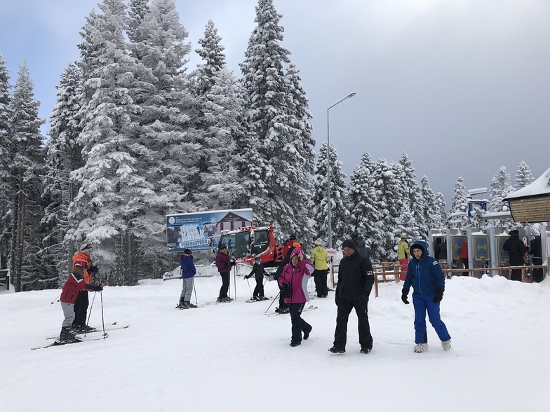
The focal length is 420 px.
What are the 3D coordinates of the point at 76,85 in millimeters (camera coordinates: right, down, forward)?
(-15715, -9562, 32844)

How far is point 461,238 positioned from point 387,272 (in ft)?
25.6

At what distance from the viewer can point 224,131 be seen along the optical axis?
93.0 ft

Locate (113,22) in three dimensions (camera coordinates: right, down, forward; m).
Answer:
(-10.08, -11.43, 25.91)

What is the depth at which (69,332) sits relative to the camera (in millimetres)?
8984

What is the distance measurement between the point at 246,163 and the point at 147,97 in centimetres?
826

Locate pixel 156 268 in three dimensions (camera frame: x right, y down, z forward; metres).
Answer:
(-8.06, 4.23, 28.33)

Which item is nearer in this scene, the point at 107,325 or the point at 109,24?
the point at 107,325

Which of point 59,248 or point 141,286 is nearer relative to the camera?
point 141,286

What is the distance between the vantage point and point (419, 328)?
6.86 meters

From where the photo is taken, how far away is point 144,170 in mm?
27672

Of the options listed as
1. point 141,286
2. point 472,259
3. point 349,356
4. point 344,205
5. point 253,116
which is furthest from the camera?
point 344,205

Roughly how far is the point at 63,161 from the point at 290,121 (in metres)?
17.6

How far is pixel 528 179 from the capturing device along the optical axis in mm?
54438

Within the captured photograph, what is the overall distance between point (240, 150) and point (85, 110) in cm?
1076

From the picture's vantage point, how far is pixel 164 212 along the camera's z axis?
2847 centimetres

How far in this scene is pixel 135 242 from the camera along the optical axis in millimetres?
29797

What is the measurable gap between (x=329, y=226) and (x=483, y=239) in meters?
8.46

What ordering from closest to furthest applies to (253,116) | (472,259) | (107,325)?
(107,325) < (472,259) < (253,116)

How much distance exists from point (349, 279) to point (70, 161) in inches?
1197

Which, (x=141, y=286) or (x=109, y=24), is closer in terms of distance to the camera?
(x=141, y=286)

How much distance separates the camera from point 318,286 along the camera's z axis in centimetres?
1468

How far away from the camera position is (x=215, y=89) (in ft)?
96.3
